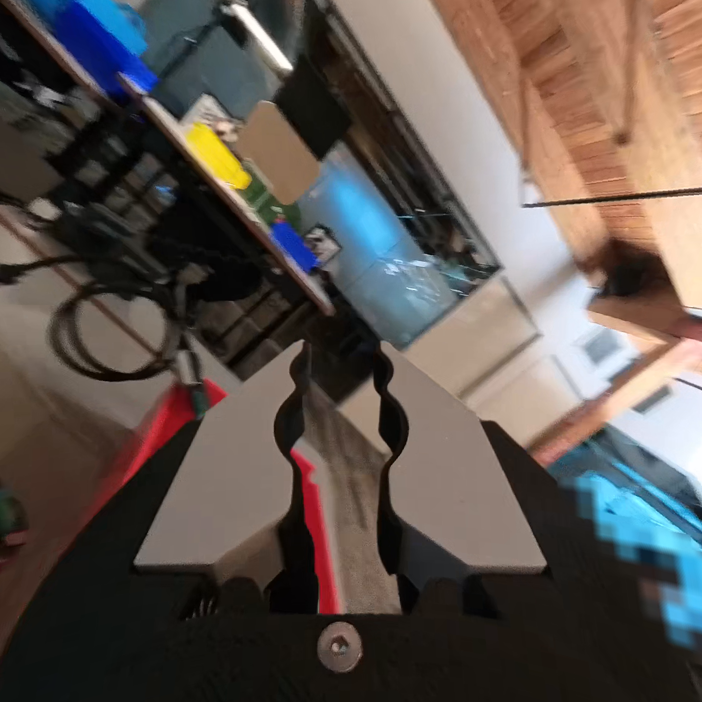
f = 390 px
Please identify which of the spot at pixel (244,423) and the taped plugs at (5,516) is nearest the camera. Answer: the spot at pixel (244,423)
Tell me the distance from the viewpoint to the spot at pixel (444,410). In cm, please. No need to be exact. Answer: approximately 10 centimetres
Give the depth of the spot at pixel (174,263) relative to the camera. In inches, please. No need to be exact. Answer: approximately 86 inches
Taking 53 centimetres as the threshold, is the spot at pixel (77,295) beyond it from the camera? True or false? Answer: false
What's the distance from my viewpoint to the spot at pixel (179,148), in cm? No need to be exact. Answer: approximately 158 centimetres
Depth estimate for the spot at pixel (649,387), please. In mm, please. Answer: approximately 3336 millimetres
